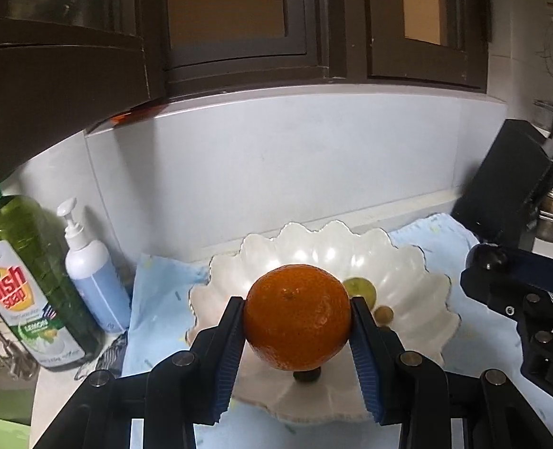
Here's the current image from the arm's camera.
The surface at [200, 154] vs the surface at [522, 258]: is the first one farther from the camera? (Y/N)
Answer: Y
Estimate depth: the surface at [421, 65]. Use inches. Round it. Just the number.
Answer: 17
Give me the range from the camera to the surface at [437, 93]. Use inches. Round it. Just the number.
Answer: 16
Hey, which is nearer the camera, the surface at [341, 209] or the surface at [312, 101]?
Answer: surface at [312, 101]
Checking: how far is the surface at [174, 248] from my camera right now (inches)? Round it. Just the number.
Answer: 15
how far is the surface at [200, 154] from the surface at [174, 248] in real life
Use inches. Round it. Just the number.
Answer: 5
